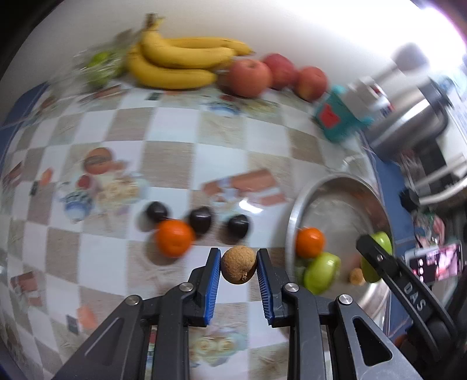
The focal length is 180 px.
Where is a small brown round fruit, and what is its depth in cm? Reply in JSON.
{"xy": [239, 260], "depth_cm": 10.9}
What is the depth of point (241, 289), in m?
0.175
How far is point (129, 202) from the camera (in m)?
0.172
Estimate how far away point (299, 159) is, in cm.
24.2
